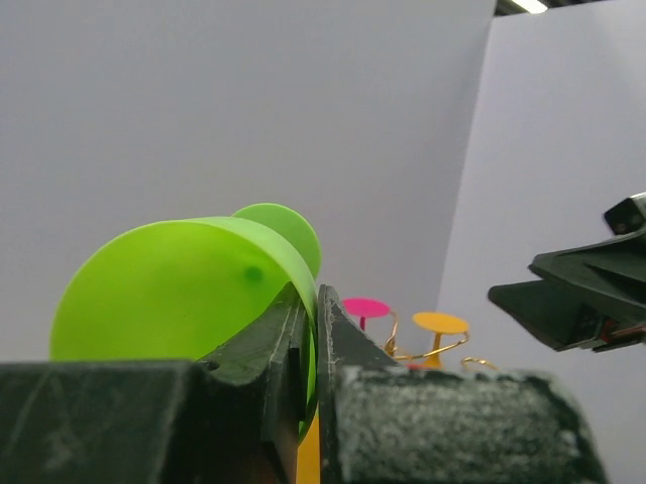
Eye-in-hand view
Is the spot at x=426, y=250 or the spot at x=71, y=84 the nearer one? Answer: Between the spot at x=426, y=250 and the spot at x=71, y=84, the one that comes first in depth is the spot at x=71, y=84.
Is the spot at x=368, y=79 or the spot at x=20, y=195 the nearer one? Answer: Between the spot at x=368, y=79 and the spot at x=20, y=195, the one that comes first in depth is the spot at x=20, y=195.
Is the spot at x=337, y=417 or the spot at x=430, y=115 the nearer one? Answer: Between the spot at x=337, y=417 and the spot at x=430, y=115, the one that comes first in depth is the spot at x=337, y=417.
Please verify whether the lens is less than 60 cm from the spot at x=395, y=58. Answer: no
